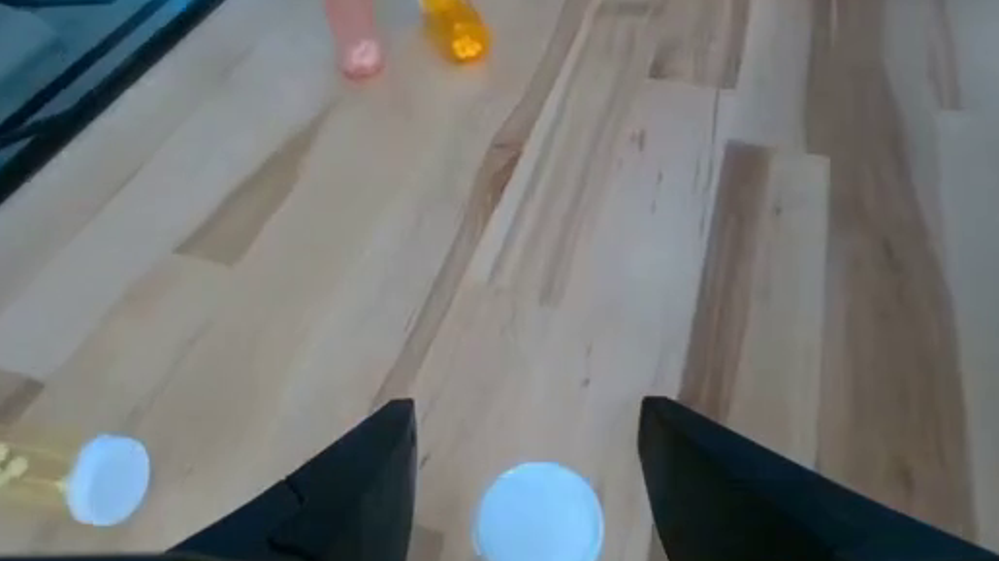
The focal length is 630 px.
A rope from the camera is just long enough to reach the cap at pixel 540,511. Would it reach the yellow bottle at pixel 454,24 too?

no

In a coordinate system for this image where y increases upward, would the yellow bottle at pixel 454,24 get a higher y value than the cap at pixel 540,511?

yes

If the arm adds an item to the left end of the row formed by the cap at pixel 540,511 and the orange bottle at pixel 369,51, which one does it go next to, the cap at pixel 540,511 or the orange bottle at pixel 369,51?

the orange bottle

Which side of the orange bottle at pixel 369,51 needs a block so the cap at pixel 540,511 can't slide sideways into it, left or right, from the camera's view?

right

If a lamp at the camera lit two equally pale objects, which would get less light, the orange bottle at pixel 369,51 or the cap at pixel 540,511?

the orange bottle

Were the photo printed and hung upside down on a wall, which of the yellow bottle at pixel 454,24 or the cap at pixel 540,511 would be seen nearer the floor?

the yellow bottle

